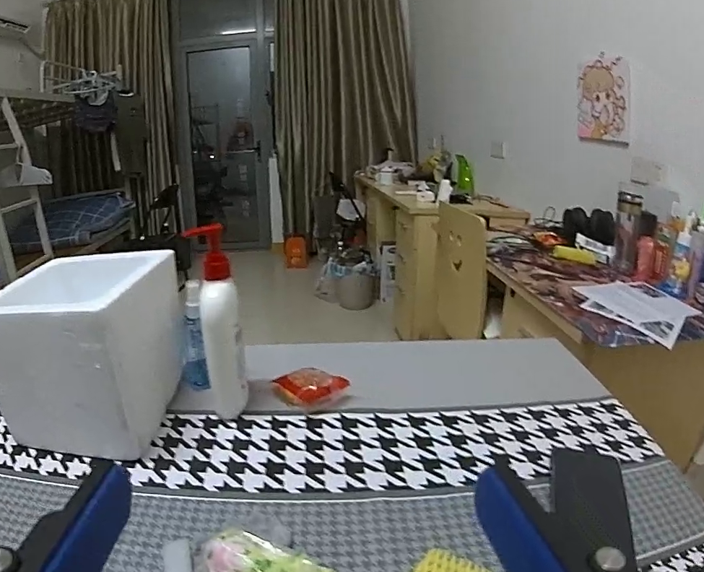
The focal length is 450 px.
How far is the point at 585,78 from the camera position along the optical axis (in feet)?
4.386

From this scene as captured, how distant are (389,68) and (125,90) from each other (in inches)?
90.34

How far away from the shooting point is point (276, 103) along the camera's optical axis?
3.553 meters

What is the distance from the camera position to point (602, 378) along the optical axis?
0.680 m

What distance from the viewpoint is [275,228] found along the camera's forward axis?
3982 mm

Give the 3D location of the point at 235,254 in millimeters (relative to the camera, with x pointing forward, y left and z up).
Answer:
(3960, 1062, 300)

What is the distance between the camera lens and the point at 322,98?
355.9 centimetres

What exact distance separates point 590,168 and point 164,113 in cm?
336.0

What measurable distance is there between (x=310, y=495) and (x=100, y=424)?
203 millimetres

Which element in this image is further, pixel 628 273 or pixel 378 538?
pixel 628 273

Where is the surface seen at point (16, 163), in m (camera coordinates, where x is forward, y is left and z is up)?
(1.645, 1.589, 0.664)

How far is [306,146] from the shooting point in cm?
366.5

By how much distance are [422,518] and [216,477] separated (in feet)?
0.599

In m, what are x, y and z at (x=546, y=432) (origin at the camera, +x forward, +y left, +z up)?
(0.420, -0.210, -0.148)

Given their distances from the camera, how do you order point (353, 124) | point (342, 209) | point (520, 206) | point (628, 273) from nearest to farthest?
point (628, 273) → point (520, 206) → point (342, 209) → point (353, 124)

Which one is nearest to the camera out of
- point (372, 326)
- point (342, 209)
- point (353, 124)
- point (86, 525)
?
point (86, 525)

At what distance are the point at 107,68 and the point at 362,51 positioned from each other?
2.248m

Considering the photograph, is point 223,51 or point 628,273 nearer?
point 628,273

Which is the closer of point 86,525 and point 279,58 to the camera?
point 86,525

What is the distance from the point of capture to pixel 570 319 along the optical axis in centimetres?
72.1

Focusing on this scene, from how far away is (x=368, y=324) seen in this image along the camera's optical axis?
2.525 m

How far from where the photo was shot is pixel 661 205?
1013mm

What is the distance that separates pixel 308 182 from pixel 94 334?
3.564m
